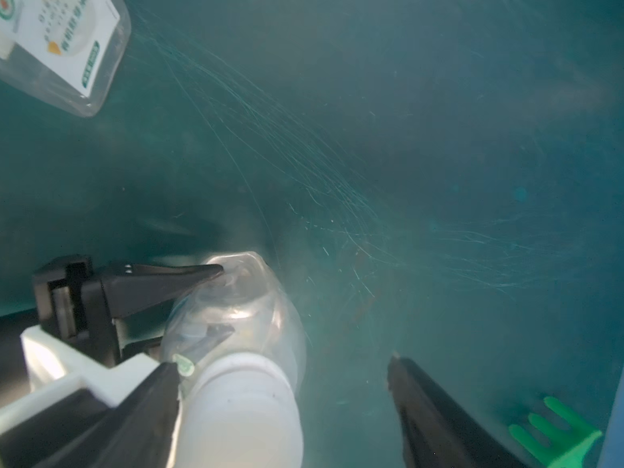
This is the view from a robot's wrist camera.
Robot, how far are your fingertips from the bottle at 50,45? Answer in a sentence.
The bottle at 50,45 sits 204 millimeters from the gripper's fingertips.
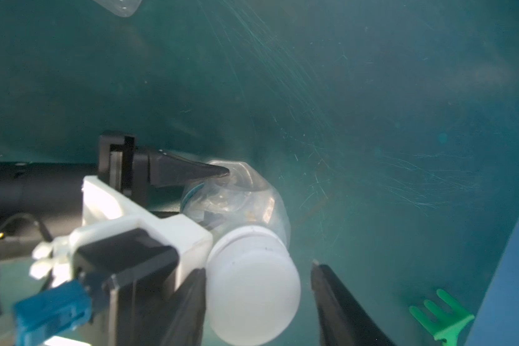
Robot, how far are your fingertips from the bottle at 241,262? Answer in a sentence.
The bottle at 241,262 sits 11 millimeters from the gripper's fingertips.
